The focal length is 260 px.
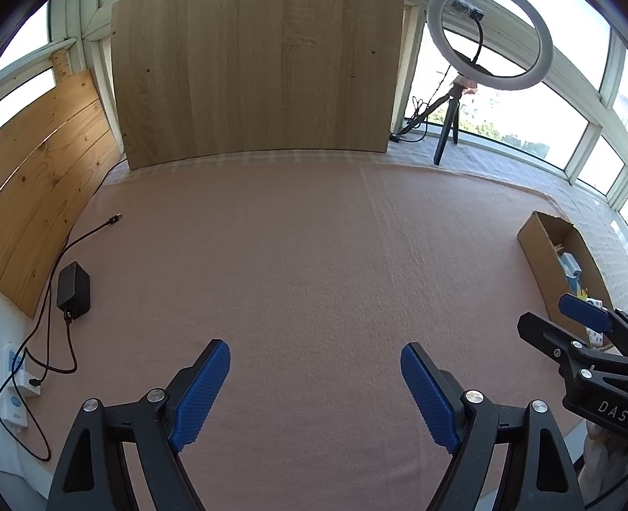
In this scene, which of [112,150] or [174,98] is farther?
[112,150]

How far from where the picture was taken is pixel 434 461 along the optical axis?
0.537 ft

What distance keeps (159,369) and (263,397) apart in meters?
0.114

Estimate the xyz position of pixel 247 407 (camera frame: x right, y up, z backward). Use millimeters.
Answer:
(-61, -137, -198)

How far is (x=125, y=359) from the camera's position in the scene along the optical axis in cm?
20.9

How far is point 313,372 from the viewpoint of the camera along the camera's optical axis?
22.3 cm

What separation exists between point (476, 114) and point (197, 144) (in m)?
0.739

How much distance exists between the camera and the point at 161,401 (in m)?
0.063

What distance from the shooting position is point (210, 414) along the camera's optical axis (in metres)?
0.189

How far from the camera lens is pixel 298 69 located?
0.364m

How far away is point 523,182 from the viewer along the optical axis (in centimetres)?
51.5

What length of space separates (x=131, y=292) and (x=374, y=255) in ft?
1.032

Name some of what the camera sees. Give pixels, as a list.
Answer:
- white power strip [12,410]
- black power adapter [74,290]
- box [540,255]

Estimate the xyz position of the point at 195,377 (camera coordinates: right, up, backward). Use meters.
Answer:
(-0.043, -0.044, -0.078)

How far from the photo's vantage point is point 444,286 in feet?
0.949

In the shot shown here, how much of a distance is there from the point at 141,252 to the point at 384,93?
1.603 feet

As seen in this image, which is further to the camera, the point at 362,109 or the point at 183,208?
the point at 362,109

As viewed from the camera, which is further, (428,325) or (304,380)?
(428,325)
